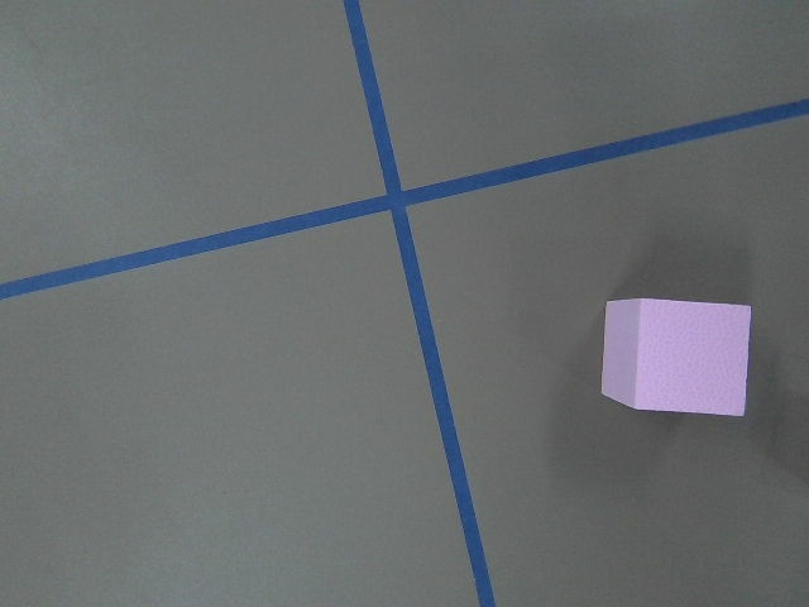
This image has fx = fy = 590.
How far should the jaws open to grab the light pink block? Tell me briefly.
My estimate is 0.081 metres.
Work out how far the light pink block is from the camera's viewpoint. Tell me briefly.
It's about 0.318 metres away.
